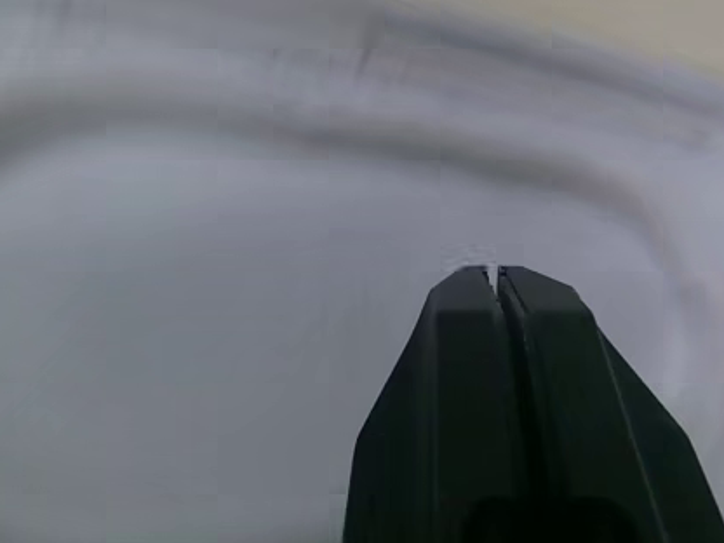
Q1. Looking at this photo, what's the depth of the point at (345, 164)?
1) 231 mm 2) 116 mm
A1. 2) 116 mm

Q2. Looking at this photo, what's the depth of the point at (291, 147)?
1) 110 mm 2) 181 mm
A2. 1) 110 mm

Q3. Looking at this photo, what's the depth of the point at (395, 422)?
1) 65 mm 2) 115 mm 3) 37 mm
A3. 1) 65 mm

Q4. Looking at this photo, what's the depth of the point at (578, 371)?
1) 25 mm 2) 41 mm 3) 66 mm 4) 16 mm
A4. 3) 66 mm

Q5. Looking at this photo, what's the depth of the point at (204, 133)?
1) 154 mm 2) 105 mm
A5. 2) 105 mm

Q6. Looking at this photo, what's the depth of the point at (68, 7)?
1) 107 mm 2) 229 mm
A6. 1) 107 mm

